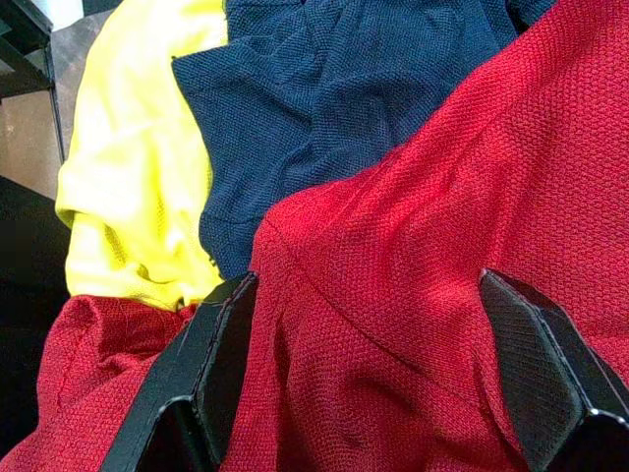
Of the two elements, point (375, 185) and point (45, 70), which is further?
point (45, 70)

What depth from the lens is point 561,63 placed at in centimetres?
11.2

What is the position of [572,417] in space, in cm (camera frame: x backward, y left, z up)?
(-6.7, -4.2, -3.1)

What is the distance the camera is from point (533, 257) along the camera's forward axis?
10.4 centimetres

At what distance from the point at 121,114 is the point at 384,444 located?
0.568 feet

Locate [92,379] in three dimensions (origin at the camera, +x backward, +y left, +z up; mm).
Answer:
(-134, 77, -49)

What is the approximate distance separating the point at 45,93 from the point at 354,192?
99.2cm

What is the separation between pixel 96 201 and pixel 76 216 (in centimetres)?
1.7

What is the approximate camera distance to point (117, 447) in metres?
0.06

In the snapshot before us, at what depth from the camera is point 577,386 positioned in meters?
0.07

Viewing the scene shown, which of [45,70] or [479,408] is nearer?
[479,408]

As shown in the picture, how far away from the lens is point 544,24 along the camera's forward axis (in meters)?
0.12

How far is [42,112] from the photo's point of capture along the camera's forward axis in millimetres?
853

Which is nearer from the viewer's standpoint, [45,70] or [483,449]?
[483,449]

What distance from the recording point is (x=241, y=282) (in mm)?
97

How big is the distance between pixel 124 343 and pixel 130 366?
17 millimetres

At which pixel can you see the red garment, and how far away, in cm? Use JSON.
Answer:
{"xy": [413, 295], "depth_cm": 11.1}

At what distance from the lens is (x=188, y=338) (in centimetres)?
7.8
